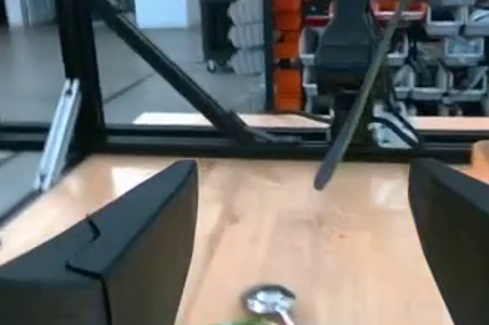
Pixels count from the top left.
Question: In 3D, how far are the fingertips from the metal spoon at x=269, y=300?
a. 0.933 m b. 0.280 m c. 0.511 m
Answer: b

